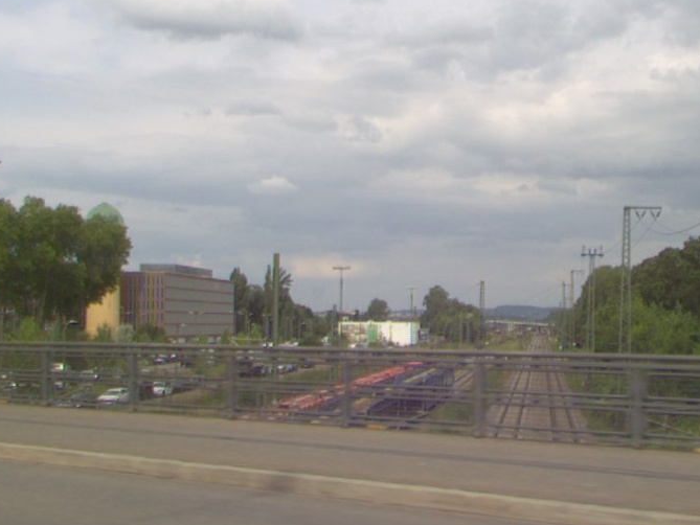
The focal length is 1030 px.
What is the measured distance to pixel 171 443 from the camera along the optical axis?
12323mm

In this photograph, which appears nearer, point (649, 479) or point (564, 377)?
point (649, 479)

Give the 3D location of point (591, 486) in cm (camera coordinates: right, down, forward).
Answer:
(220, 196, 915)

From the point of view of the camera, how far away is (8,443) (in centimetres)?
1233

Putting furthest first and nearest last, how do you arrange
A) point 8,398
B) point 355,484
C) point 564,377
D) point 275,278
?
point 275,278 > point 8,398 > point 564,377 > point 355,484

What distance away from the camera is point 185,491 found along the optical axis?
32.5 ft

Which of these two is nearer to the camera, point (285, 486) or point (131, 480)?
point (285, 486)

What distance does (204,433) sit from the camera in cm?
1331

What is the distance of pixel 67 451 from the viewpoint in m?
11.7

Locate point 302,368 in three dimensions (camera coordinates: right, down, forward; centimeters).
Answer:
(-62, 141, 1414)

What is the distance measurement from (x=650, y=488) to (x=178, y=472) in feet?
15.4

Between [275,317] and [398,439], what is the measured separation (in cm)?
6270

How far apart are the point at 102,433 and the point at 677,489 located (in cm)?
749

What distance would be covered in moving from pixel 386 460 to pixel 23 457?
4266mm

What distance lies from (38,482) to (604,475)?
18.2ft

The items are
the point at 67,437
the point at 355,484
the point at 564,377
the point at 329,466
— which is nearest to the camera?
the point at 355,484

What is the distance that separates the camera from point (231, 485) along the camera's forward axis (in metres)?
10.1

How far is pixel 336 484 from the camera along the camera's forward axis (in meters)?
9.41

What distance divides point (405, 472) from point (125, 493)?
2681 millimetres

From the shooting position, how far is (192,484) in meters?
10.3

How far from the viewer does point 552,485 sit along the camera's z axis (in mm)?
9244

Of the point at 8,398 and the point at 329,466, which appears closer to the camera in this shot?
the point at 329,466

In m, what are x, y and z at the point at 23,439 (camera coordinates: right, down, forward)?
(-3.94, 2.08, 12.75)
